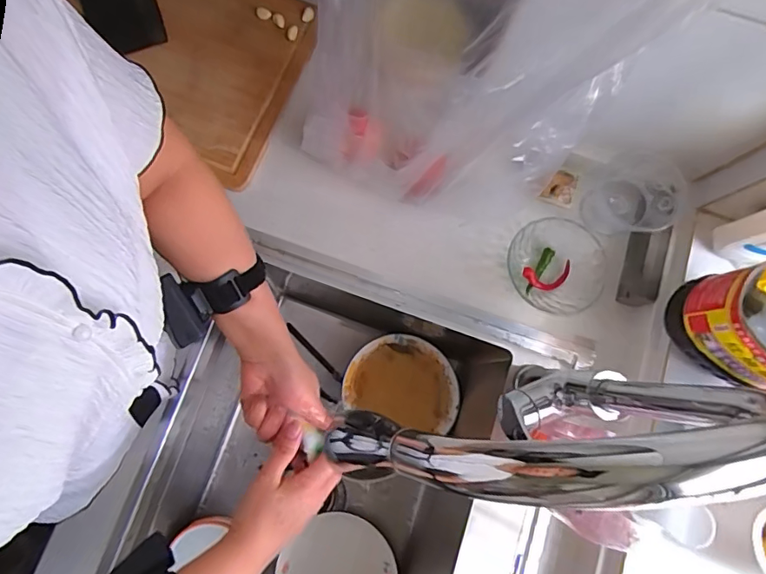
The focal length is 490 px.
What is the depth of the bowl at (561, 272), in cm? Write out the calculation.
Opposite edges: (506, 261), (604, 261)
True size ~ 12.2 cm
Size in the image = 604 - 506 = 98 px
Depth = focal length * true size / size in the image = 490 * 12.2 / 98 = 61.0 cm
